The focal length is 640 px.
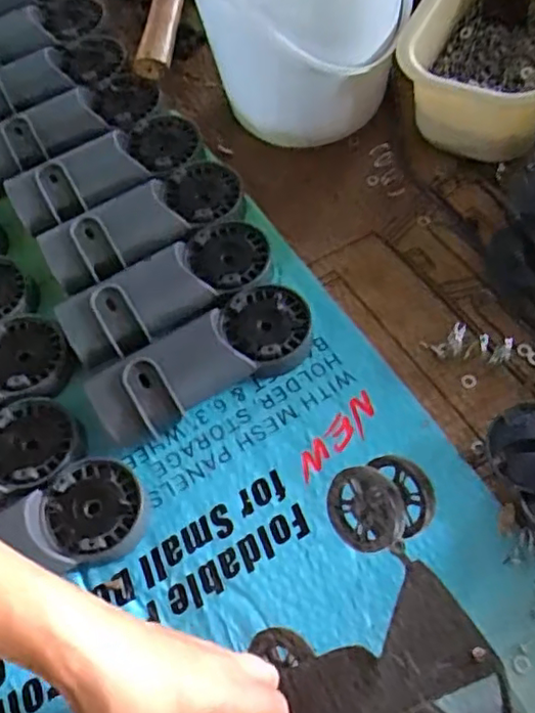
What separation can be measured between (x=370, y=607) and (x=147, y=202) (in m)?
0.345

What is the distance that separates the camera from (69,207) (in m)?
0.519

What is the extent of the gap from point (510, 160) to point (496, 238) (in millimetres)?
83

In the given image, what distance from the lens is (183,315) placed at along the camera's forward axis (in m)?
0.468

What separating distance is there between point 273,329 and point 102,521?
173mm

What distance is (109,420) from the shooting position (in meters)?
0.428

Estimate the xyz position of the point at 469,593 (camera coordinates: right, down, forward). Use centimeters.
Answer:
(12.2, 14.4, 38.0)

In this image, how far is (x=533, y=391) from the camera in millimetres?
437

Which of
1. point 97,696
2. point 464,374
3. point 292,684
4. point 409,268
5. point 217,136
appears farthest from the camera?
point 217,136

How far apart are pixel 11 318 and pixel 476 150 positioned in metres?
0.383

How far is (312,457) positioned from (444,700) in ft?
0.539

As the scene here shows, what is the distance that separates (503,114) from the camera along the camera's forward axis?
46.5 cm

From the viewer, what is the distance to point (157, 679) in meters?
0.291

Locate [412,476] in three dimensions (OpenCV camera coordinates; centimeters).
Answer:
(9.6, 7.9, 41.8)

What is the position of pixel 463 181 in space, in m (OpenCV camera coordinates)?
(0.161, -0.143, 0.525)

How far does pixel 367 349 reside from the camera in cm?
47.1

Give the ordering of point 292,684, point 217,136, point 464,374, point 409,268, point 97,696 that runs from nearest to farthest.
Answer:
point 97,696
point 292,684
point 464,374
point 409,268
point 217,136

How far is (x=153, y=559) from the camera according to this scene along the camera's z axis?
16.57 inches

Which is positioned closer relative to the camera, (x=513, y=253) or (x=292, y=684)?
(x=292, y=684)

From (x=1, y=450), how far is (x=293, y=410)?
0.203 metres

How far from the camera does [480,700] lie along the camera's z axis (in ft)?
1.162

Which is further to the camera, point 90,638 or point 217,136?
point 217,136
